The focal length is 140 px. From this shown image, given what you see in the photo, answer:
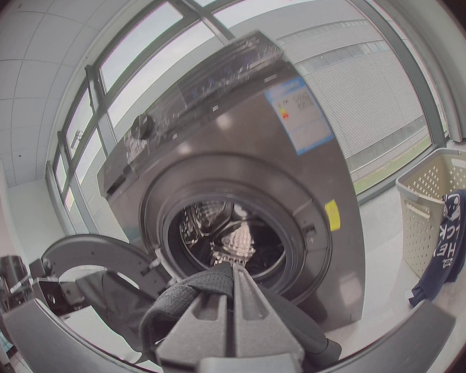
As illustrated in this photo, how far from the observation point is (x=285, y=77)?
18.2 cm

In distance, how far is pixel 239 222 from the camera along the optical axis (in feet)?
1.91

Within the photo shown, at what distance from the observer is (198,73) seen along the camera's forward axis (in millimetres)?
208

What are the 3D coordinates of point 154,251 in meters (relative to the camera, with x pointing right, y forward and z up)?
(-0.226, 0.354, -0.187)

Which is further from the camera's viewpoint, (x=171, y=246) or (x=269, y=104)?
(x=171, y=246)

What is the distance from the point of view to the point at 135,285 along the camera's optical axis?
0.28 metres

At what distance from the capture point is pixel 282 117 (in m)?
0.20

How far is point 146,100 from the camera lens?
3.567 ft

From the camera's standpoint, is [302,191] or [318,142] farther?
[302,191]

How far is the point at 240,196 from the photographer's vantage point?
9.82 inches

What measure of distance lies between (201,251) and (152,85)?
1462 millimetres

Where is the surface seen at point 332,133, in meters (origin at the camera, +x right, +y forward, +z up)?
(0.152, 0.186, 0.082)

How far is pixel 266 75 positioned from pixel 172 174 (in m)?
0.25

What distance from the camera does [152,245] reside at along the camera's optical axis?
1.152ft

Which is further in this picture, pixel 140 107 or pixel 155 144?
pixel 140 107

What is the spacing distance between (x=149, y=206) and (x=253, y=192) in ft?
0.82

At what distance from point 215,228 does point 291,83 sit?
0.60 m

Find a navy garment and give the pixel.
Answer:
[450, 238]
